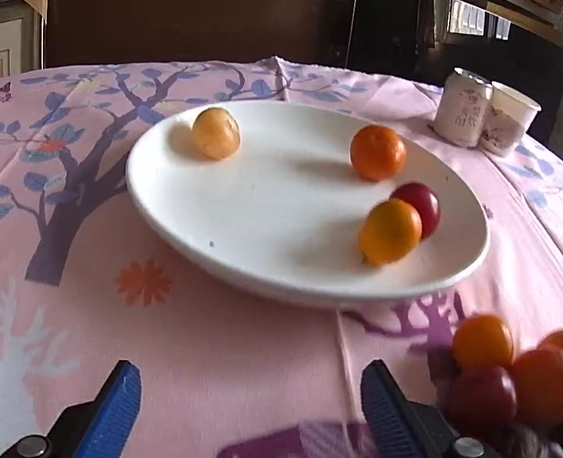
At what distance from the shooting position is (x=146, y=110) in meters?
0.394

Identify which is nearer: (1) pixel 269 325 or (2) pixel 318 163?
(1) pixel 269 325

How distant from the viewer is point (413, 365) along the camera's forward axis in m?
0.196

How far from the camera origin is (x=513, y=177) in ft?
1.375

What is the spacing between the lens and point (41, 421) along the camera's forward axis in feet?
0.445

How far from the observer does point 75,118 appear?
0.363 meters

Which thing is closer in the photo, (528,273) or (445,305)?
(445,305)

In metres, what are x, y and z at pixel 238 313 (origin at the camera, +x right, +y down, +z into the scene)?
(-0.022, 0.044, 0.206)

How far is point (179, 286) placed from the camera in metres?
0.212

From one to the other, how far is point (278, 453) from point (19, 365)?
5.06 inches

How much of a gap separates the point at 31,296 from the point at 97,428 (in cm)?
14.6

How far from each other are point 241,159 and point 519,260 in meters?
0.247

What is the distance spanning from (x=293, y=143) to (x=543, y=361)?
272 millimetres

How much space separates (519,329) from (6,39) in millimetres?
1213

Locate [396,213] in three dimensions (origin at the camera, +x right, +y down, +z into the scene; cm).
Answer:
(6.7, -1.0, 22.9)

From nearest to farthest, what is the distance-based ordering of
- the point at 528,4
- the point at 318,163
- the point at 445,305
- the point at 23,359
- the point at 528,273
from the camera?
the point at 23,359 → the point at 445,305 → the point at 528,273 → the point at 318,163 → the point at 528,4

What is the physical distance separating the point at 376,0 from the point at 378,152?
916 mm

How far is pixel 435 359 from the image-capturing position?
7.94 inches

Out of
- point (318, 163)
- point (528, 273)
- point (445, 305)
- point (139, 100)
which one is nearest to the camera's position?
point (445, 305)

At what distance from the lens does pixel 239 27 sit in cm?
103.7

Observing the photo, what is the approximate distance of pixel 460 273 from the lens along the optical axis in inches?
7.92

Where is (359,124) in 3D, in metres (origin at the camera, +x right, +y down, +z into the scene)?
(0.076, -0.102, 0.374)
